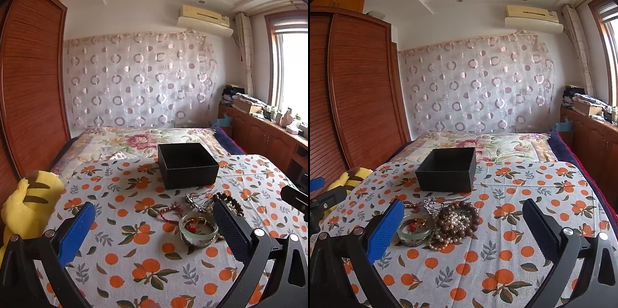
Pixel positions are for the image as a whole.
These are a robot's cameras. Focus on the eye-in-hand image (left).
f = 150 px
The depth of the cluttered wooden counter at pixel [272, 128] is 113 cm.
In the real scene, the floral cover at pixel [140, 140] and the silver hair comb at pixel [193, 200] are separated by 103 cm, point to point.
In camera coordinates, the floral cover at pixel [140, 140] has a depth of 127 cm.
As for the silver hair comb at pixel [193, 200] and the spot at pixel [160, 101], the farther away is the spot at pixel [160, 101].
Between the spot at pixel [235, 160] and the spot at pixel [200, 168], the one lying at greater depth is the spot at pixel [235, 160].
As the crow flies, the spot at pixel [134, 50] to the cluttered wooden counter at pixel [272, 128] is 200 cm.
The distance from the spot at pixel [86, 118] to the spot at pixel [160, 101] is 116 cm.
Comparing the spot at pixel [134, 168] with the spot at pixel [225, 199], the nearer to the camera is the spot at pixel [225, 199].
